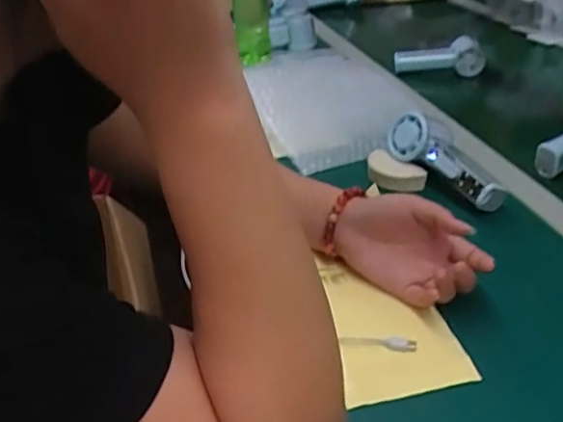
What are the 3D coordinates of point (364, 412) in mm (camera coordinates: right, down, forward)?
(58, 141, 406)

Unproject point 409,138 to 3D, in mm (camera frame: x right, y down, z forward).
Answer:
(147, -84, 669)

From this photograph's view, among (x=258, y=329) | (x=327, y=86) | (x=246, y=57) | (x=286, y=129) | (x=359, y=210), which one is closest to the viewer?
(x=258, y=329)

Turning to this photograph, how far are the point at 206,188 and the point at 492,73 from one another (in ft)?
4.019

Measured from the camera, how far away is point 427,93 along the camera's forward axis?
103.5 centimetres

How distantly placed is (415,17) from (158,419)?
4.715ft

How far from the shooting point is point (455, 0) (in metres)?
1.494

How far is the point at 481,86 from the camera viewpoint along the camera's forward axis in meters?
1.404

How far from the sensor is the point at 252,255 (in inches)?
11.74

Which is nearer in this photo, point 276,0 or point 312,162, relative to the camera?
point 312,162

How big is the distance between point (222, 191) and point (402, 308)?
0.243 metres

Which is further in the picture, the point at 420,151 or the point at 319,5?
the point at 319,5

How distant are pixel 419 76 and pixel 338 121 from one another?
256 mm

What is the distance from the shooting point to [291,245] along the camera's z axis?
29.4 cm

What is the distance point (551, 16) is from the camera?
1198 millimetres

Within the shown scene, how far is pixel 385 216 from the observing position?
51.8cm

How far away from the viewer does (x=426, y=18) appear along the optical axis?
1.523m

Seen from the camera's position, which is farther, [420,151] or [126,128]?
[420,151]

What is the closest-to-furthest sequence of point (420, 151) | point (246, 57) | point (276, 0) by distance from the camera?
point (420, 151), point (246, 57), point (276, 0)

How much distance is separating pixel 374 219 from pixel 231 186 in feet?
0.798

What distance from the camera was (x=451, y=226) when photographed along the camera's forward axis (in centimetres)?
47.7

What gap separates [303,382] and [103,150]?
369mm

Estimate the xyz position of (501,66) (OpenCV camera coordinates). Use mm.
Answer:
(510, -334, 1333)
